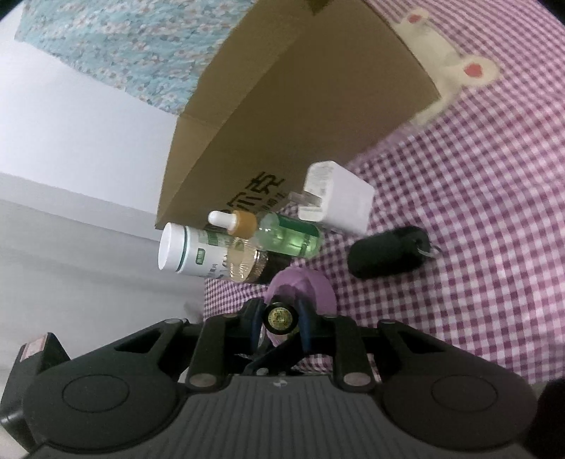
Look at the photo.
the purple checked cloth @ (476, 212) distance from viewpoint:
0.121 m
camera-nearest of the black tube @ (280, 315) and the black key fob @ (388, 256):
the black tube
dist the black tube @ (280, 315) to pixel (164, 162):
0.972 m
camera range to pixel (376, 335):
0.084 m
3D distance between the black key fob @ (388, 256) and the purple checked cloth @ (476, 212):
0.062 m
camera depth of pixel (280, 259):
0.244 m
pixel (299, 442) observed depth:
0.037 m
